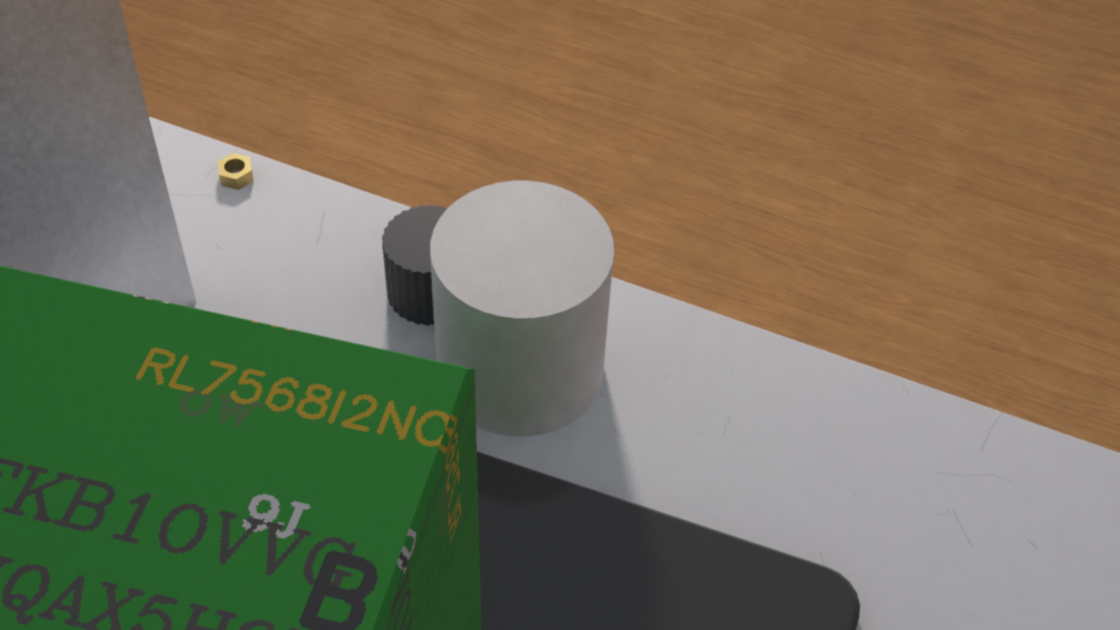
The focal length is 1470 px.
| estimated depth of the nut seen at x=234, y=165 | 0.443 meters. |
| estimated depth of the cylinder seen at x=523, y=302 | 0.351 meters. |
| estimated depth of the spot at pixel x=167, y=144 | 0.451 meters. |
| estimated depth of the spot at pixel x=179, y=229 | 0.430 meters. |
